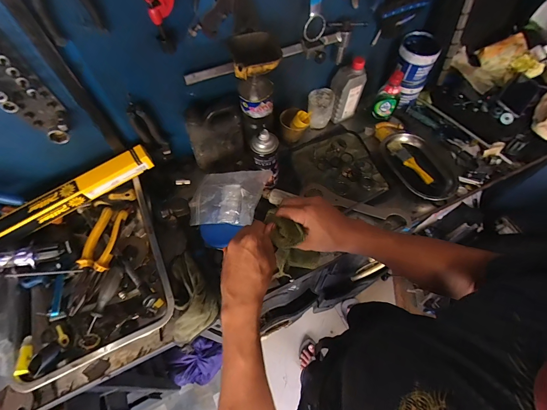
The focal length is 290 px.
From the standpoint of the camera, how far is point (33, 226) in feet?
1.976

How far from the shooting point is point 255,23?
22.08 inches

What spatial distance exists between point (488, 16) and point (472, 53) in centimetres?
10.3

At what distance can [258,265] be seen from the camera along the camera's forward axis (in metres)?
0.392

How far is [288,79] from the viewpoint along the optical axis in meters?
0.745

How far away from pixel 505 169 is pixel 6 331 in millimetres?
1169

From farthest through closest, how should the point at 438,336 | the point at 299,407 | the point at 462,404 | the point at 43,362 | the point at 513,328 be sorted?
1. the point at 299,407
2. the point at 43,362
3. the point at 438,336
4. the point at 513,328
5. the point at 462,404

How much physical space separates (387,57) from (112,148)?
742mm

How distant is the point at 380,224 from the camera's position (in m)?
0.697

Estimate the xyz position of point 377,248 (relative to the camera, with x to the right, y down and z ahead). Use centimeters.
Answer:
(15.9, 6.7, 43.9)

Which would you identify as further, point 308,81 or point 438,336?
point 308,81

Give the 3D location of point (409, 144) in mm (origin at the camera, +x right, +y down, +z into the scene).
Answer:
(374, -167, 788)

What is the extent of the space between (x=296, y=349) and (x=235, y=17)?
128.8cm

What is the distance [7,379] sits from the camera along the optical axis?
483 millimetres

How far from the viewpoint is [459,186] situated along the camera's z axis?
725 millimetres

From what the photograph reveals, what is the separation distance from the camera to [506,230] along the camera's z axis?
122.1 cm

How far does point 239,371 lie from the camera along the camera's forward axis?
0.349 m

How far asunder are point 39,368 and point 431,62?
1070mm

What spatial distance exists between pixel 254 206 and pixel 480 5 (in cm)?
76.2

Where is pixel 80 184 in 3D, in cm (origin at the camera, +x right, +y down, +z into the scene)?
(-41.3, -4.4, 61.4)

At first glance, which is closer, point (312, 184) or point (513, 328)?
point (513, 328)

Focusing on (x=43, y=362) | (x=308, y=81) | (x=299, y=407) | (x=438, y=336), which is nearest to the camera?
(x=438, y=336)

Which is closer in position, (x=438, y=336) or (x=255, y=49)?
(x=438, y=336)
